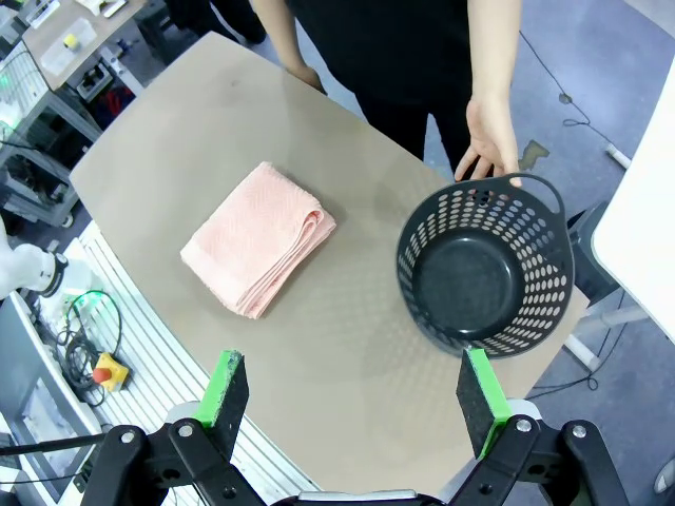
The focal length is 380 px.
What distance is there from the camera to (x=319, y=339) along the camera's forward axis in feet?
2.25

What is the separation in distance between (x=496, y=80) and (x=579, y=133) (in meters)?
1.61

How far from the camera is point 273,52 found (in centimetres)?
203.7

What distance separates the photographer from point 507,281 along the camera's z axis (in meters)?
0.65

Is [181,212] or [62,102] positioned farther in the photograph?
[62,102]

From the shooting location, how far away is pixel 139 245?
792 mm

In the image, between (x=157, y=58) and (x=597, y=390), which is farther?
(x=157, y=58)

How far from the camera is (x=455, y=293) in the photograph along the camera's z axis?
26.28 inches

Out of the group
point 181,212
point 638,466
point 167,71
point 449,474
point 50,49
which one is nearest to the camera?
point 449,474

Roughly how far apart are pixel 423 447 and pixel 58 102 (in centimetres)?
203.5

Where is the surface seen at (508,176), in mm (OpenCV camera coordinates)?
(238, -117, 495)

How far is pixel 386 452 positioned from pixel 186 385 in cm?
50.7

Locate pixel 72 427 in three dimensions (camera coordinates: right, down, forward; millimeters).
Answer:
(-732, 460, 787)

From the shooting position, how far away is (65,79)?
50.66 inches

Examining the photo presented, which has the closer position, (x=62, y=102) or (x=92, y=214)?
(x=92, y=214)

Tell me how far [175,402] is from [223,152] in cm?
61.0

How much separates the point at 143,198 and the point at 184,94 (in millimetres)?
306

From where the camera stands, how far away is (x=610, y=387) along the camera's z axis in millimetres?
1337

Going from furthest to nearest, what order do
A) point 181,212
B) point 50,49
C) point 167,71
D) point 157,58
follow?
point 157,58
point 50,49
point 167,71
point 181,212

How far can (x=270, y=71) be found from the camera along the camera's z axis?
0.87 m

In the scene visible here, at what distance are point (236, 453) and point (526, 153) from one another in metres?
1.75

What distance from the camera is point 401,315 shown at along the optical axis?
67.8 cm

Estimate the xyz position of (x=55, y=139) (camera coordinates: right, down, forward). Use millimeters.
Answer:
(-1822, -766, 1875)
